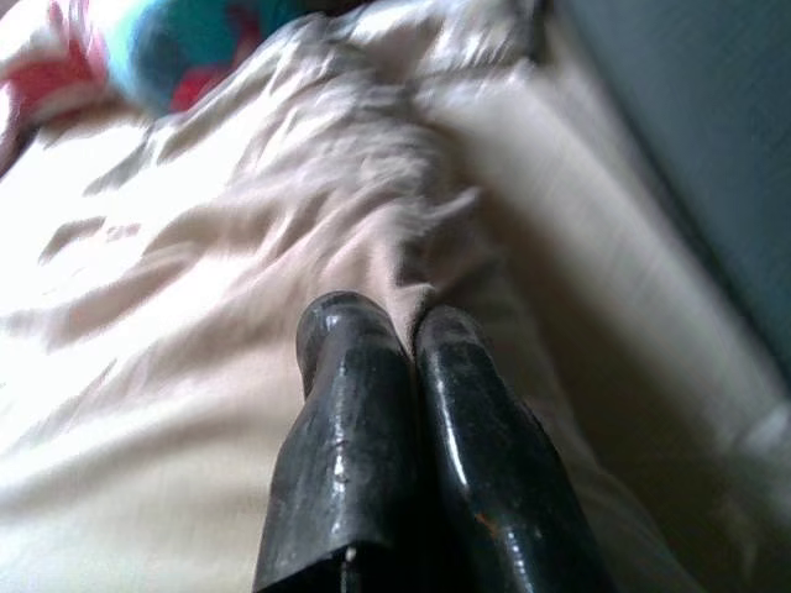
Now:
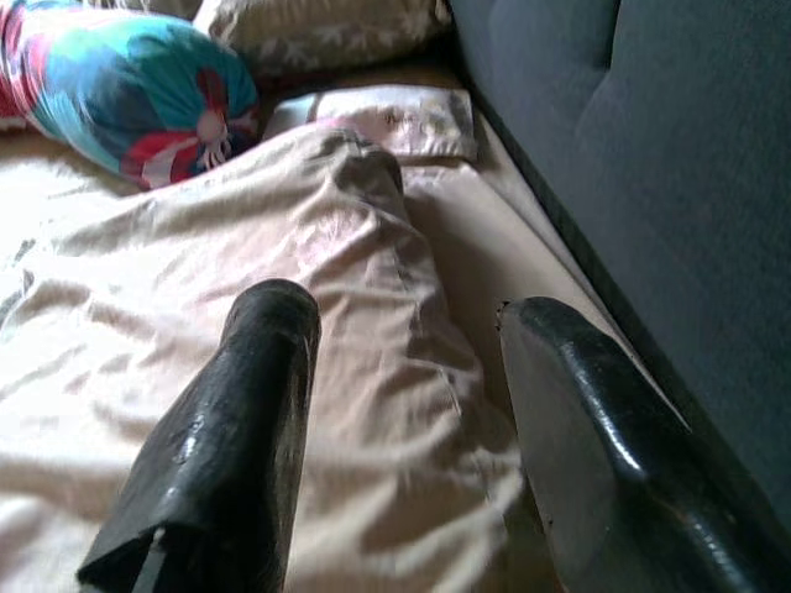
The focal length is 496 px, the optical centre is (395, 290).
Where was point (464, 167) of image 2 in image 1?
[512, 75]
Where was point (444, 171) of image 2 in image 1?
[487, 84]
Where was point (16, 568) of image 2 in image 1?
out of view
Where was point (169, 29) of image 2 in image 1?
out of view
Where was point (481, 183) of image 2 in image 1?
[529, 91]
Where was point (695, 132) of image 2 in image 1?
out of view
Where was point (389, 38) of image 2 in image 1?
out of view
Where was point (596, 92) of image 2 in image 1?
out of view
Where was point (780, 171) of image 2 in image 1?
out of view
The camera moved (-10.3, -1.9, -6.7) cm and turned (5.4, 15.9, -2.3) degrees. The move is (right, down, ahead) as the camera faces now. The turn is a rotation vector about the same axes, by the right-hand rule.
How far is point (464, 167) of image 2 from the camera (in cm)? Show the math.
Same point in image 1: (512, 75)
Lens distortion: small
Without the rotation = (512, 75) rotated by (-5.4, -15.9, 2.3) degrees = (378, 135)
Parallax in x = 378 - 464 = -86 px
Pixels from centre = 378 - 395 = -17 px
Depth = (focal length * move right - pixels from centre * move ahead) / parallax = (496 * (-10.3) - (-17) * (-6.7)) / (-86) = (-5108.8 - 113.9) / (-86) = -5222.7 / (-86) = 60.7 cm
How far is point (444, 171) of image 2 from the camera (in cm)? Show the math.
Same point in image 1: (487, 84)
Lens distortion: small
Without the rotation = (487, 84) rotated by (-5.4, -15.9, 2.3) degrees = (354, 141)
Parallax in x = 354 - 444 = -90 px
Pixels from centre = 354 - 395 = -41 px
Depth = (focal length * move right - pixels from centre * move ahead) / parallax = (496 * (-10.3) - (-41) * (-6.7)) / (-90) = (-5108.8 - 274.7) / (-90) = -5383.5 / (-90) = 59.8 cm
